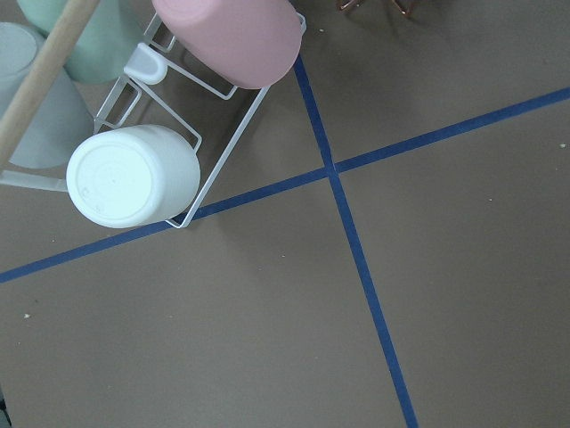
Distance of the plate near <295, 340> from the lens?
not visible
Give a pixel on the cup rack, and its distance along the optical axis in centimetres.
<145, 65>, 25 cm
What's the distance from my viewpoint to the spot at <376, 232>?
38 cm
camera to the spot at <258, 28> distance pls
27 cm
